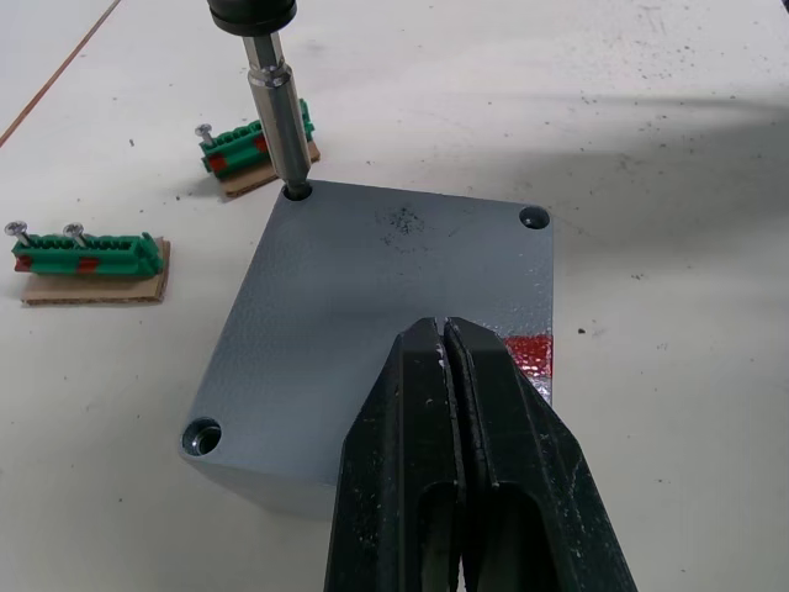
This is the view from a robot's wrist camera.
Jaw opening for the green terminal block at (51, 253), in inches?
0.5 inches
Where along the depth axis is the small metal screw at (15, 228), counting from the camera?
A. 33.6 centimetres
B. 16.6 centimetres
B. 16.6 centimetres
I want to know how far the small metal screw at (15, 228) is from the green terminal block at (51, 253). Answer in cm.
1.3 centimetres
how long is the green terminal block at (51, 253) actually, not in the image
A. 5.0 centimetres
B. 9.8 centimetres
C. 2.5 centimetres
A. 5.0 centimetres
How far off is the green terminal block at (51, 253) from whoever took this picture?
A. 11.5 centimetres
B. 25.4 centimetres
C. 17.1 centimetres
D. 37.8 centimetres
C. 17.1 centimetres
